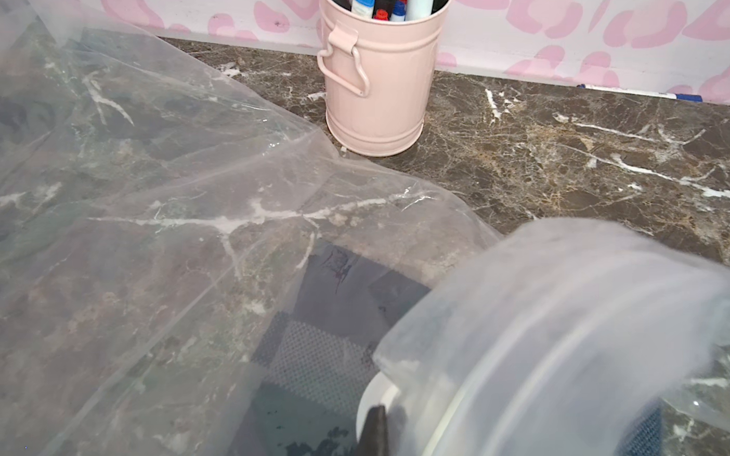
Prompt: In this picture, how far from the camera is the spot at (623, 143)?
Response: approximately 33 cm

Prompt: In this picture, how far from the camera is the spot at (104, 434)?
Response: approximately 21 cm

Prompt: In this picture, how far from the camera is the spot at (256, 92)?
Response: approximately 34 cm

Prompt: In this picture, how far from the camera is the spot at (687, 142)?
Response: approximately 33 cm

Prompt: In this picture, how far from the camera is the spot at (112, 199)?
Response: approximately 28 cm

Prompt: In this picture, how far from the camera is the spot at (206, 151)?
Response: approximately 30 cm

